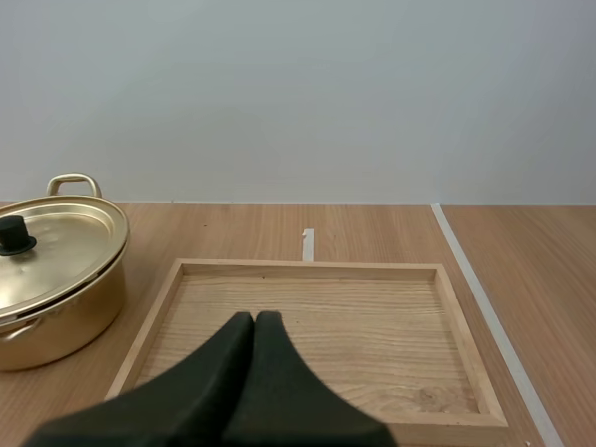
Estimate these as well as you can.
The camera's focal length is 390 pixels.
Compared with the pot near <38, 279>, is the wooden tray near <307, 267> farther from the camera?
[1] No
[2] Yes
[2]
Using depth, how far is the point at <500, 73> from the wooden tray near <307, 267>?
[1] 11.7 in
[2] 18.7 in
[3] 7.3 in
[1]
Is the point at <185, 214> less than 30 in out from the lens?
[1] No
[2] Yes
[2]
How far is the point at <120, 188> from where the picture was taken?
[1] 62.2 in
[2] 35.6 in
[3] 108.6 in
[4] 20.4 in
[4]
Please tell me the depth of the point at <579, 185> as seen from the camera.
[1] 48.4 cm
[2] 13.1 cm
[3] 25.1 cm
[1]
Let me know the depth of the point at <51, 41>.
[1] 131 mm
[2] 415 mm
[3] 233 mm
[2]
